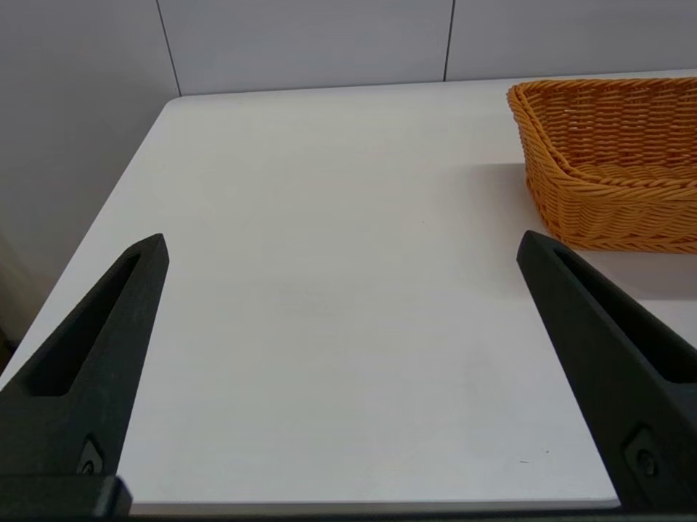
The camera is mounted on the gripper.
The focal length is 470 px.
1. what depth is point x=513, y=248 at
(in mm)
430 millimetres
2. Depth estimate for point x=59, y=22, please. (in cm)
61.2 centimetres
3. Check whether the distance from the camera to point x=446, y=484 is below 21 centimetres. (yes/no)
No
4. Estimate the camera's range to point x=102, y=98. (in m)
0.688 metres
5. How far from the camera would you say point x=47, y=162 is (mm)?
749 millimetres
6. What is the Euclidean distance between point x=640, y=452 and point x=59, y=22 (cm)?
78.0 centimetres
